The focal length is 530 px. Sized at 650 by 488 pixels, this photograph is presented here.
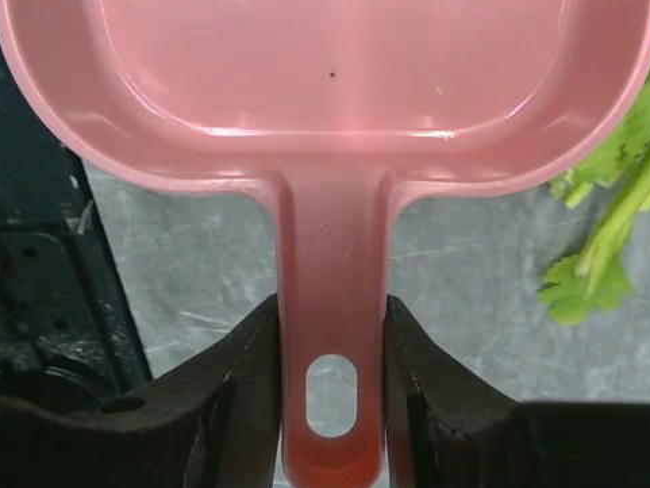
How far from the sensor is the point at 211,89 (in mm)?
139

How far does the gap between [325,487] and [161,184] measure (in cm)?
8.3

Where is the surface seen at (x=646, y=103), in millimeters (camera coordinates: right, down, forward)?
(115, -50, 183)

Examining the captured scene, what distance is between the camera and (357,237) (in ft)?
0.40

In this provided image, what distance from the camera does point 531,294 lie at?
0.855 ft

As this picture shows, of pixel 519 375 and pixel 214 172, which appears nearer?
pixel 214 172

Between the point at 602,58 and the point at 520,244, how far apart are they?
0.443 ft

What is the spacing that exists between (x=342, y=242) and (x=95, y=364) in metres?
0.20

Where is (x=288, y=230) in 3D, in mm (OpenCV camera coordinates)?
(-8, -3, 121)

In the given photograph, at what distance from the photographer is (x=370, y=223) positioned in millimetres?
120

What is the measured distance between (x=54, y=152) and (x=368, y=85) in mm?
143

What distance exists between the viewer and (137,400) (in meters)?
0.08

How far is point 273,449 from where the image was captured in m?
0.11

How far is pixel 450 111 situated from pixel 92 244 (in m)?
0.17

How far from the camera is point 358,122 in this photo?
141mm

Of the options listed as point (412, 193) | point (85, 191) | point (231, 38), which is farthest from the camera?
point (85, 191)

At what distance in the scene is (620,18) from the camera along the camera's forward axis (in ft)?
0.38

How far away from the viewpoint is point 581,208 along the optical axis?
235 mm

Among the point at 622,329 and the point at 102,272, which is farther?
the point at 622,329

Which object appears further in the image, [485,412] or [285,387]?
[285,387]

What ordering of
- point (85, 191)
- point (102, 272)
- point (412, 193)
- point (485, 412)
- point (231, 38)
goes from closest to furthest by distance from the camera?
point (485, 412) → point (412, 193) → point (231, 38) → point (85, 191) → point (102, 272)

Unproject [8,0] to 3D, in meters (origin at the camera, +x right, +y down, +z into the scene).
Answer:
(-0.063, -0.049, 0.109)
